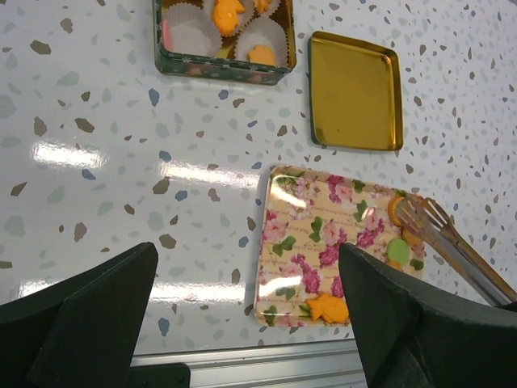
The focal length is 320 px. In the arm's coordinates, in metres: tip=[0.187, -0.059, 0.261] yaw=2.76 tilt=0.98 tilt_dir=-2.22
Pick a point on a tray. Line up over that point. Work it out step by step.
Tray: pixel (356, 100)
Spot straight below the gripper: (175, 233)
Gap right in the picture ~ 0.277 m
Gap up in the picture ~ 0.211 m
Picture right, in the arm's axes = (cos(yaw), sin(yaw)) = (cos(2.76), sin(2.76)) = (-0.928, 0.372)
Picture up, in the arm's axes = (-sin(yaw), cos(yaw)) = (-0.372, -0.928)
Move = gap right * picture right + gap up * picture up = 0.277 * (-0.928, 0.372) + 0.211 * (-0.372, -0.928) = (-0.336, -0.093) m
Goal = tip + move = (0.187, -0.059) + (-0.336, -0.093) = (-0.149, -0.152) m
Distance to move = sqrt((-0.336)**2 + (-0.093)**2) = 0.349 m
Already lined up (within 0.02 m)? 0.349 >= 0.02, so no
